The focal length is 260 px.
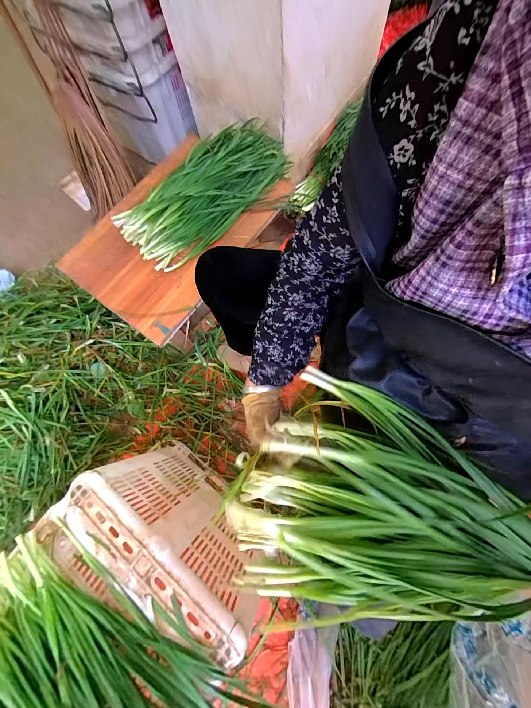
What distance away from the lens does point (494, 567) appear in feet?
0.920

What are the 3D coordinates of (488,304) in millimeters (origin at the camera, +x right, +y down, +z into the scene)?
(155, -35, 182)

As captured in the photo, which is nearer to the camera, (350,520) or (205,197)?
(350,520)

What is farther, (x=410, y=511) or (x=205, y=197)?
(x=205, y=197)

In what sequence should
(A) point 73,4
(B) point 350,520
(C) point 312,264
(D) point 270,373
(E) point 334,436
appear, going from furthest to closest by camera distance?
(A) point 73,4
(D) point 270,373
(E) point 334,436
(C) point 312,264
(B) point 350,520

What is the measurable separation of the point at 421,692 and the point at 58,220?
5.586 ft

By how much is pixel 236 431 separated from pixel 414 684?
624 mm

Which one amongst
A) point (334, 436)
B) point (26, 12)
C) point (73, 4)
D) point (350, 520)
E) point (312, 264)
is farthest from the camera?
point (26, 12)

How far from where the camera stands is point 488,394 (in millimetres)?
236

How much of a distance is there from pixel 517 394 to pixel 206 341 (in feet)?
2.470

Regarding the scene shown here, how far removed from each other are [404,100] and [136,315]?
0.592 m

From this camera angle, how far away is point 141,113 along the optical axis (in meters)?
0.800

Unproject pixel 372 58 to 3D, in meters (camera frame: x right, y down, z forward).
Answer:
(0.363, -1.005, 0.891)

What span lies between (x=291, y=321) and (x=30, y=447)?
32.34 inches

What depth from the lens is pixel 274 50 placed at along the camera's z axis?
588mm

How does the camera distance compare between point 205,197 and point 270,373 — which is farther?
point 205,197

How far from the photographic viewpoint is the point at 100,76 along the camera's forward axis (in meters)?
0.729

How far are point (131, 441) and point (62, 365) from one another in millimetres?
296

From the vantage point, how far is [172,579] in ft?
1.326

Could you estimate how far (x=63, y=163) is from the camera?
38.46 inches

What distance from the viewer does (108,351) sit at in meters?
0.824

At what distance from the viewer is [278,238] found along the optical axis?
0.952m

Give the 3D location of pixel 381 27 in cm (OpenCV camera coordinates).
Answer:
(37.4, -105.3, 84.4)
